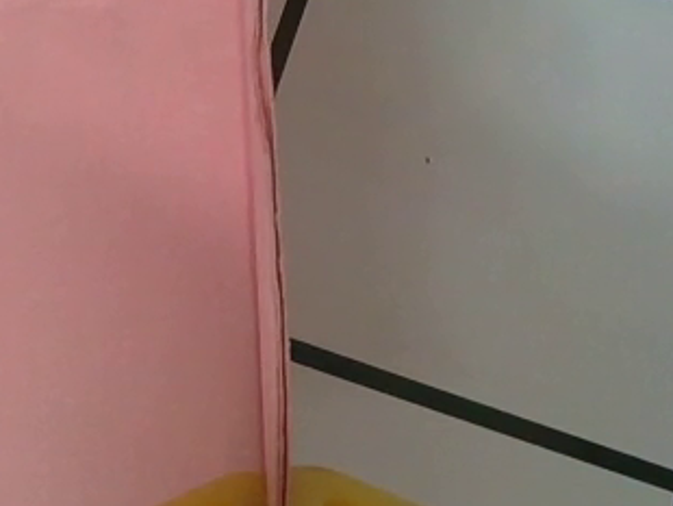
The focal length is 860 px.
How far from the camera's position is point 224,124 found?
0.388 ft

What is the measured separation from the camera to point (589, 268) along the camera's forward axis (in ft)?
0.57

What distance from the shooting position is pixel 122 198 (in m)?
0.12

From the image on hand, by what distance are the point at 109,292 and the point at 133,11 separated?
0.133ft

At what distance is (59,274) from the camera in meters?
0.12

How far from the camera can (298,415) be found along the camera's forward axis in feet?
0.51

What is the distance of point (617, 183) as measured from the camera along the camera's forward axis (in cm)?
17.8

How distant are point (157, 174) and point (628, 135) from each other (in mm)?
106

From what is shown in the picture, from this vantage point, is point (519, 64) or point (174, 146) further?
point (519, 64)

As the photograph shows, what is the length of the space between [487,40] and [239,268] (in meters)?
0.09

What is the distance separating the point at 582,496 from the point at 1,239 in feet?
0.38

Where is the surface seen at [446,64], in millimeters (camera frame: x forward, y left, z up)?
(173, -22, 38)

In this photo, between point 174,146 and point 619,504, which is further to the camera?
point 619,504

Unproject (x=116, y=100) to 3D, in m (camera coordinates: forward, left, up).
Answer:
(0.119, 0.031, 0.022)

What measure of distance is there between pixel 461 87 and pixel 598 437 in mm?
72

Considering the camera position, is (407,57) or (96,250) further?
(407,57)

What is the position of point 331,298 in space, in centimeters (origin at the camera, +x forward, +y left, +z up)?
(16.0, 0.1, -0.8)

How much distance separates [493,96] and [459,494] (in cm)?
7.7

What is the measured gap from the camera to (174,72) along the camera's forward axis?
0.12 metres

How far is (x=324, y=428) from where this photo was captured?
0.510 feet

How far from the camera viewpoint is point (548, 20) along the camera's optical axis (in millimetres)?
181
